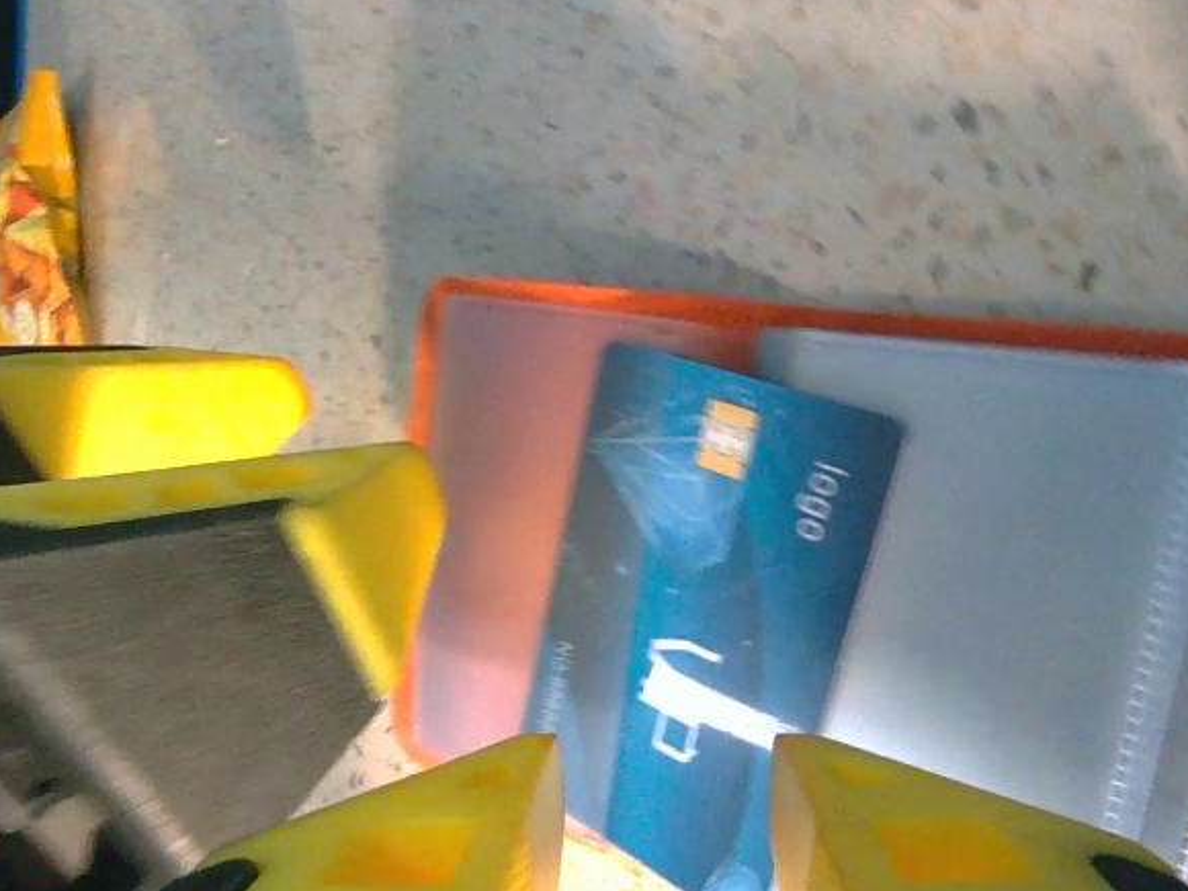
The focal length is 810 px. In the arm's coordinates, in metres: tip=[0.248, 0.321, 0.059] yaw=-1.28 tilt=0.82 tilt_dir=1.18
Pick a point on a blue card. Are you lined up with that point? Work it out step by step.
Blue card: at (713, 572)
Going straight down, the gripper lands at: (815, 710)
Error right in the image ≈ -0.016 m
Error up in the image ≈ 0.020 m
Image right, in the arm's axes = (cos(yaw), sin(yaw)) = (cos(-1.28), sin(-1.28)) = (0.287, -0.958)
Image up, in the arm's axes = (-sin(yaw), cos(yaw)) = (0.958, 0.287)
Move = error right * image right + error up * image up = -0.016 * (0.287, -0.958) + 0.020 * (0.958, 0.287) = (0.015, 0.021) m
Target = tip + move = (0.248, 0.321) + (0.015, 0.021) = (0.263, 0.342) m
Distance to move = sqrt(0.015^2 + 0.021^2) = 0.026 m
Lined up (within 0.02 m)? 0.026 >= 0.02, so no
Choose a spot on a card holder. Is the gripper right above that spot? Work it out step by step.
Card holder: at (980, 531)
Going straight down, the gripper lands at: (815, 710)
Error right in the image ≈ 0.023 m
Error up in the image ≈ 0.027 m
Image right, in the arm's axes = (cos(yaw), sin(yaw)) = (cos(-1.28), sin(-1.28)) = (0.287, -0.958)
Image up, in the arm's axes = (-sin(yaw), cos(yaw)) = (0.958, 0.287)
Move = error right * image right + error up * image up = 0.023 * (0.287, -0.958) + 0.027 * (0.958, 0.287) = (0.032, -0.014) m
Target = tip + move = (0.248, 0.321) + (0.032, -0.014) = (0.280, 0.307) m
Distance to move = sqrt(0.032^2 + (-0.014)^2) = 0.035 m
Lined up (within 0.02 m)? 0.035 >= 0.02, so no
